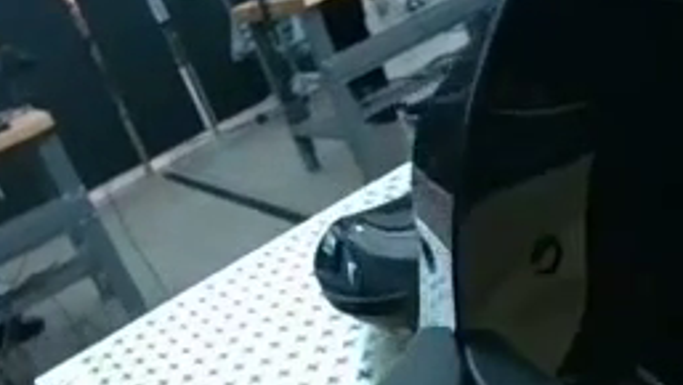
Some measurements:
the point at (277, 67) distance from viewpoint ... 386.3 cm
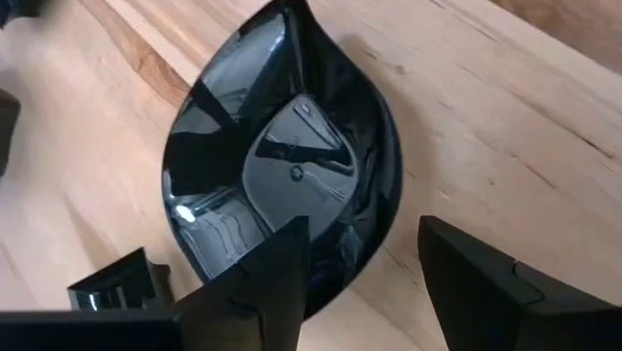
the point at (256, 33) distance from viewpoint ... 10.8 cm
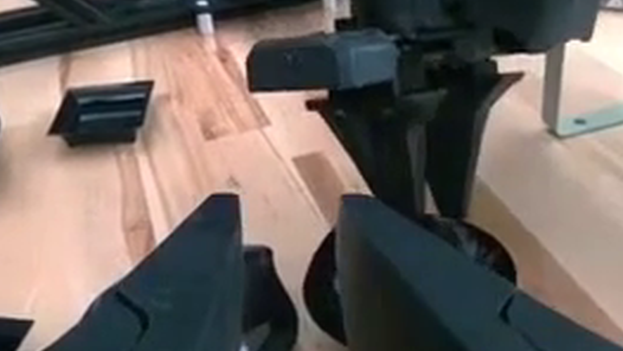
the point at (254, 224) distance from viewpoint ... 41.2 cm
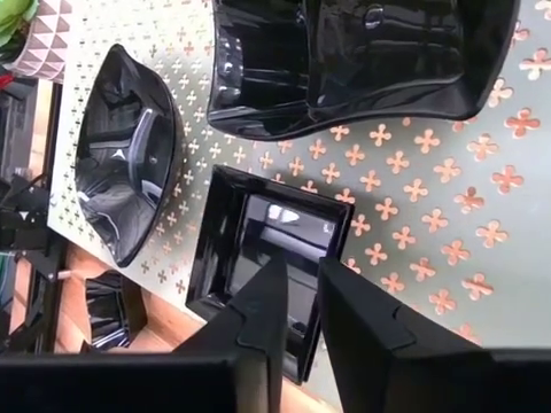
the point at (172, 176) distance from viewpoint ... 17.1 cm
